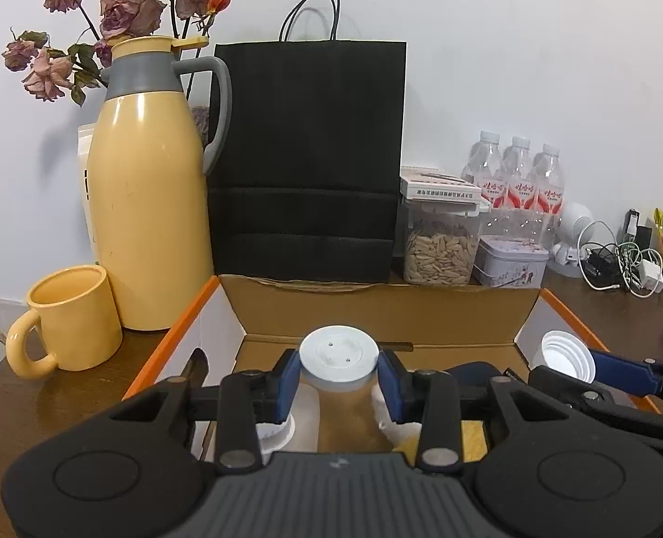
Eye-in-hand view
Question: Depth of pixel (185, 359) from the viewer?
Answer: Roughly 8.8 inches from the viewpoint.

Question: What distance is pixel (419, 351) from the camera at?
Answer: That's 13.1 inches.

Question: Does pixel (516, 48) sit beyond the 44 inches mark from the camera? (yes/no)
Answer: no

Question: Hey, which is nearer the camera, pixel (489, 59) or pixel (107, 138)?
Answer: Pixel (107, 138) is in front.

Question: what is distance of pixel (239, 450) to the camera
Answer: I'd estimate 2.5 inches.

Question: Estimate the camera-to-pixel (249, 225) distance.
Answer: That's 17.9 inches.

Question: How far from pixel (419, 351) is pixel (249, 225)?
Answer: Looks like 10.7 inches.

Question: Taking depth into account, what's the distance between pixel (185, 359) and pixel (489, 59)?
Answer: Around 23.7 inches, point to point.

